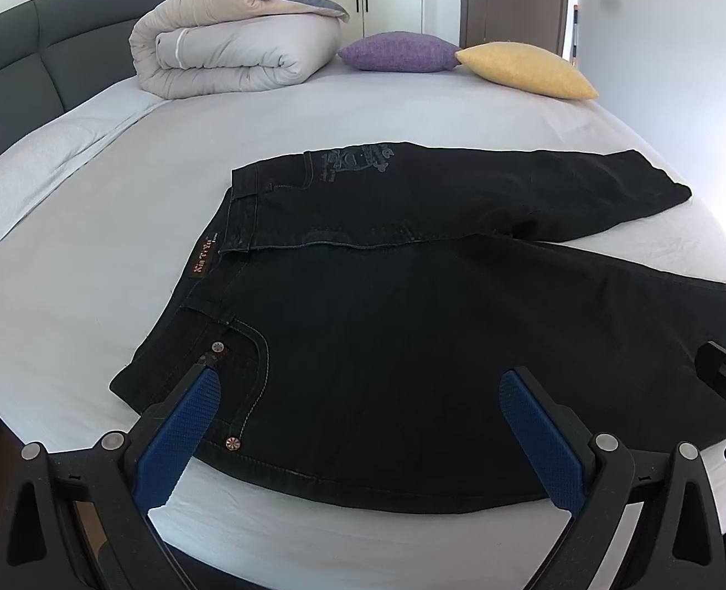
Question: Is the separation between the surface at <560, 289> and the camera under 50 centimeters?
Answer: yep

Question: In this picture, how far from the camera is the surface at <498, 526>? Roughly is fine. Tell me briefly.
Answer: Somewhere near 18 centimeters.

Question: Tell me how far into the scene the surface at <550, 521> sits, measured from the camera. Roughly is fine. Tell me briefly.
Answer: Looks like 17 centimeters.

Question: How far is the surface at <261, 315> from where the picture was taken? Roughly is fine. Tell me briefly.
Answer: Its depth is about 28 centimeters.

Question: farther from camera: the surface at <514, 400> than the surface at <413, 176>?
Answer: nope

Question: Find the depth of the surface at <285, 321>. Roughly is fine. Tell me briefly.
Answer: The surface at <285, 321> sits about 28 centimeters away.

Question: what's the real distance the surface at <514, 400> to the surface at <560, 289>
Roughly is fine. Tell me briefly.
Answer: Looks like 23 centimeters.

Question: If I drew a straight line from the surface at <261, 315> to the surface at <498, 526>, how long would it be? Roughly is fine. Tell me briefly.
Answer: ~24 centimeters

